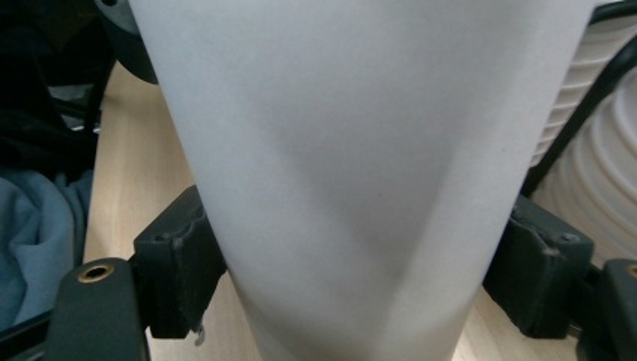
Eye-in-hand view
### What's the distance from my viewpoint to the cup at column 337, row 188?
4.9 cm

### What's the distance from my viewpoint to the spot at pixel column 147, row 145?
28.7 cm

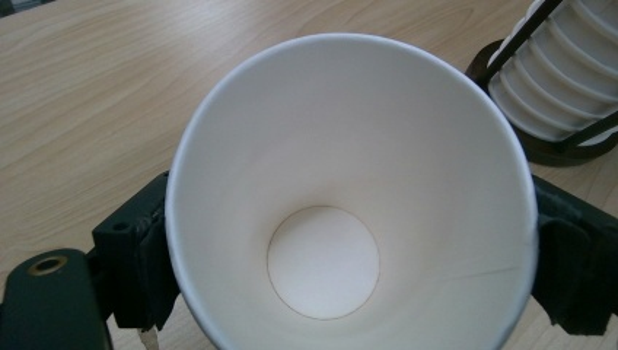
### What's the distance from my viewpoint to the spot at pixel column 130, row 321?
6.7 cm

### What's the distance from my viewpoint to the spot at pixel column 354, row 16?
26.0 cm

